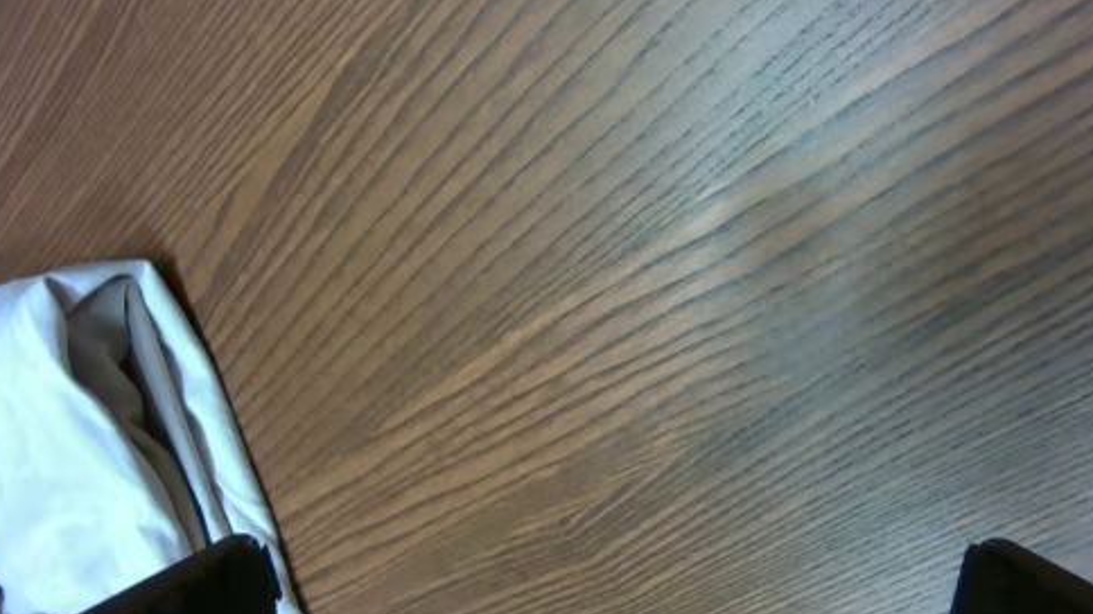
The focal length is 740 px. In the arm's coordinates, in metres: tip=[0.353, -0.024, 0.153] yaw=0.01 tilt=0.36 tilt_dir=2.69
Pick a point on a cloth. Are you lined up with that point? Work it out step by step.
Cloth: at (75, 472)
Where the gripper would land: (772, 290)
Error right in the picture ≈ -0.310 m
Error up in the picture ≈ -0.109 m
Picture right, in the arm's axes = (cos(yaw), sin(yaw)) = (cos(0.01), sin(0.01)) = (1.000, 0.010)
Picture up, in the arm's axes = (-sin(yaw), cos(yaw)) = (-0.010, 1.000)
Move = error right × picture right + error up × picture up = -0.310 × (1.000, 0.010) + (-0.109) × (-0.010, 1.000) = (-0.309, -0.112) m
Goal = tip + move = (0.353, -0.024) + (-0.309, -0.112) = (0.044, -0.136) m
Distance to move = √((-0.309)² + (-0.112)²) = 0.329 m
Lined up (within 0.02 m)? 0.329 ≥ 0.02, so no
